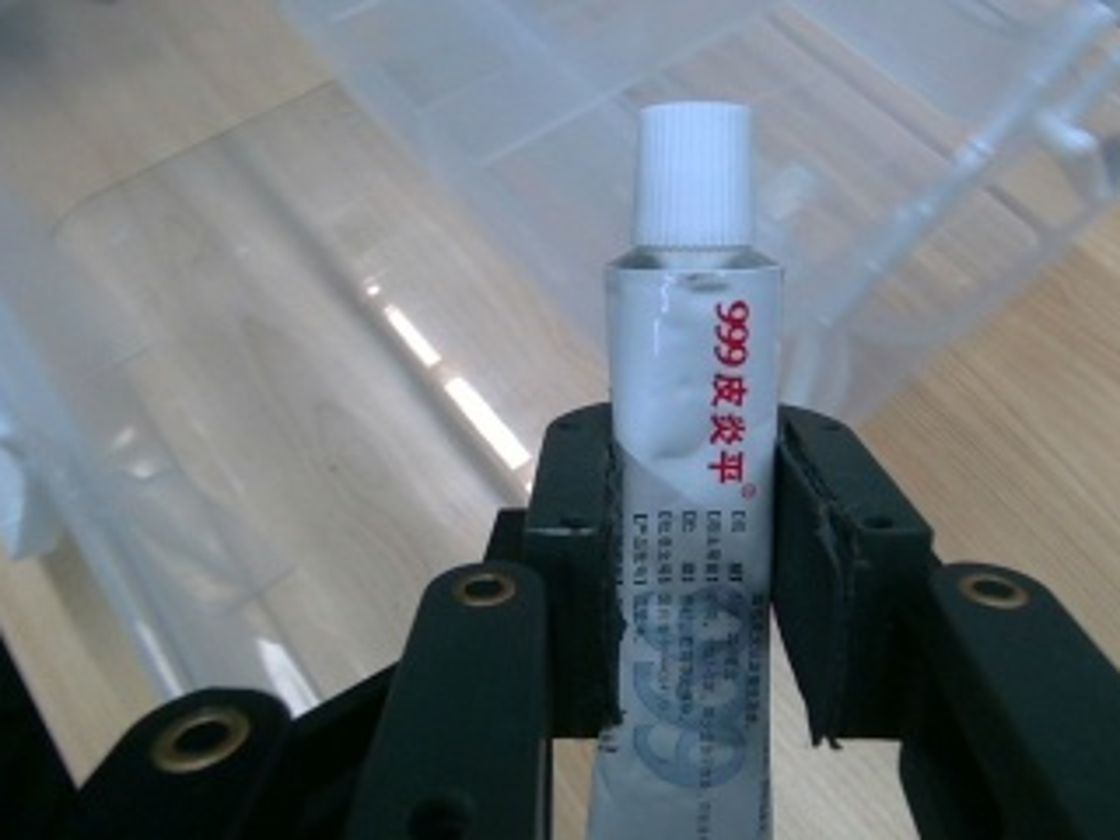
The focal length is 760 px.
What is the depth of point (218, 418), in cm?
30.1
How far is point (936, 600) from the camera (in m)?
0.069
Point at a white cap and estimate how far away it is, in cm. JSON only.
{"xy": [691, 169], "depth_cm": 8.7}
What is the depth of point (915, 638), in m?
0.073
